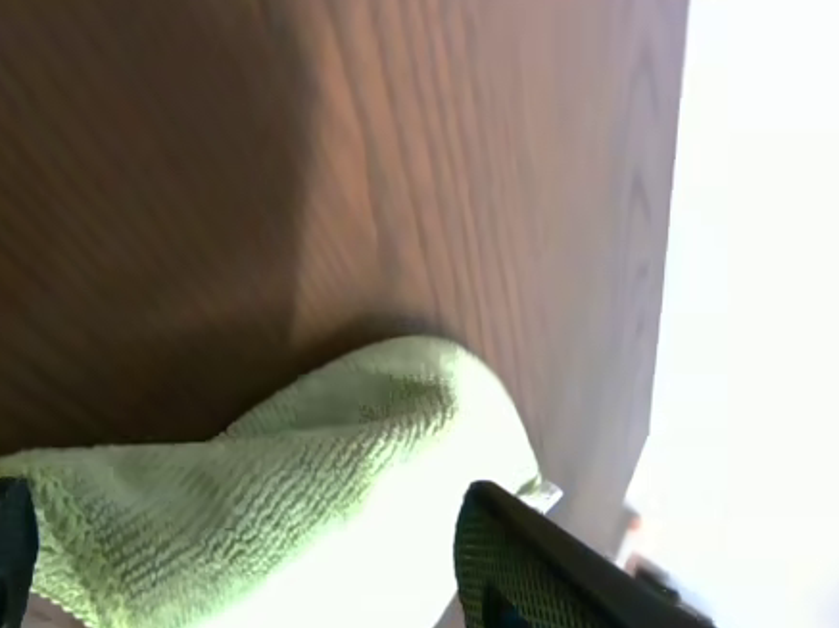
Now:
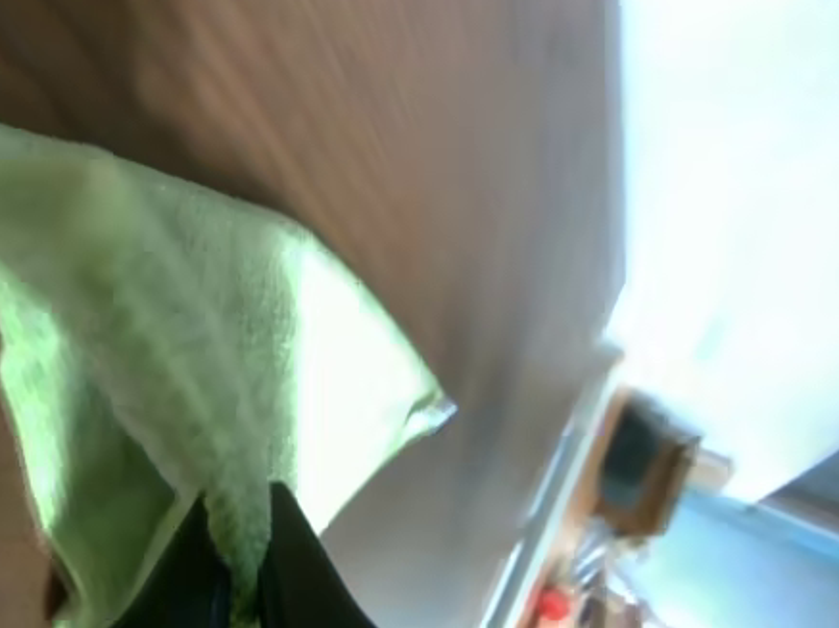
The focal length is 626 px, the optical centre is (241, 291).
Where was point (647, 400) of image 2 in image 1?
[652, 579]
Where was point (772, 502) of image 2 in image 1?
out of view
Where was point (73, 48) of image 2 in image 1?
[387, 111]
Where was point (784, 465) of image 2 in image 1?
out of view
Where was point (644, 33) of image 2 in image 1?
[693, 206]
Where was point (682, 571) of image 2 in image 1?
out of view
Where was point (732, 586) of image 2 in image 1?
out of view
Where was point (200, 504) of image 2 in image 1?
on the gripper
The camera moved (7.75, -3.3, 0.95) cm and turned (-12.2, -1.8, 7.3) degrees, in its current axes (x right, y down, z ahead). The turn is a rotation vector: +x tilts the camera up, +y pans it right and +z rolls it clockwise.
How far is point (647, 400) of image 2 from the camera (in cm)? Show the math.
Same point in image 1: (652, 579)
Lens distortion: small
Without the rotation = (652, 579) rotated by (12.2, 1.8, -7.3) degrees = (678, 383)
Shift in x = 678 - 647 = 31 px
Pixels from centre = 678 - 241 = 437 px
Depth = (focal length * move right - pixels from centre * move ahead) / shift = (626 * 7.75 - 437 * 0.95) / 31 = (4851.5 - 415.15) / 31 = 4436.35 / 31 = 143.1 cm
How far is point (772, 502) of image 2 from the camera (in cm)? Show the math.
Same point in image 1: out of view, so can't triangulate
Depth ≈ 156.5 cm
